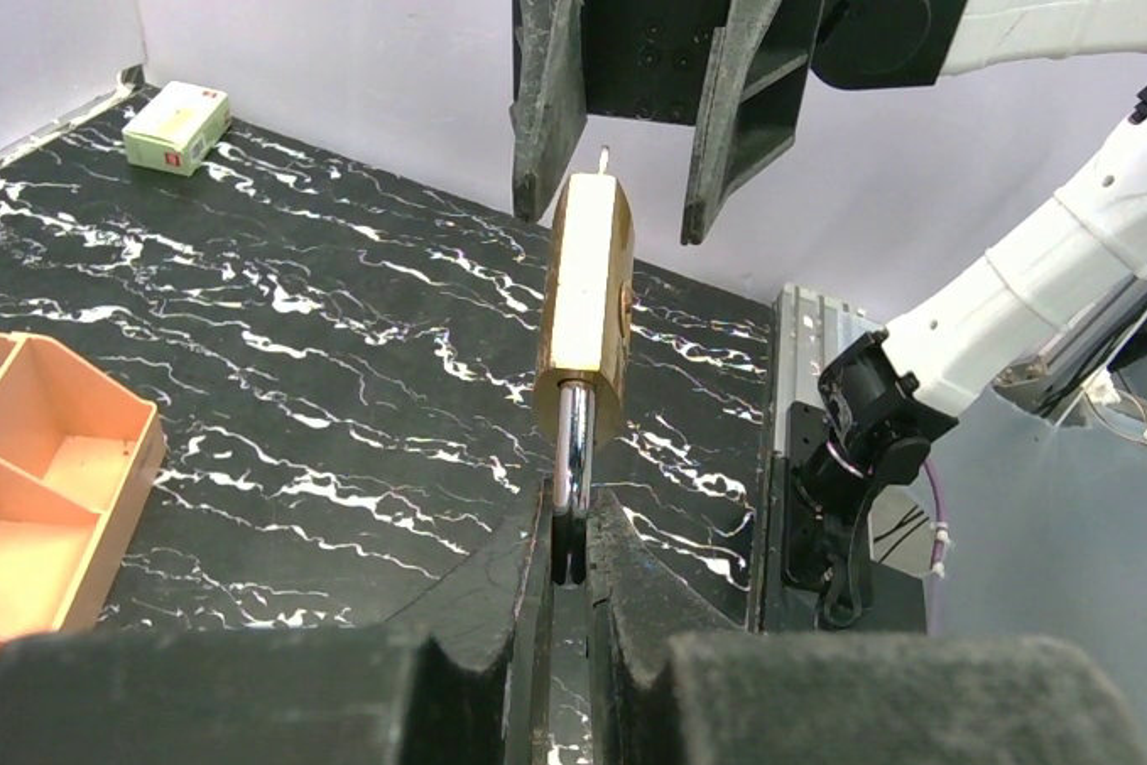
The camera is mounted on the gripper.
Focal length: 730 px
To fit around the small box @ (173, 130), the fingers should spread 6.6 cm.
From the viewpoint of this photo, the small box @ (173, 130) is 66.9 cm away.
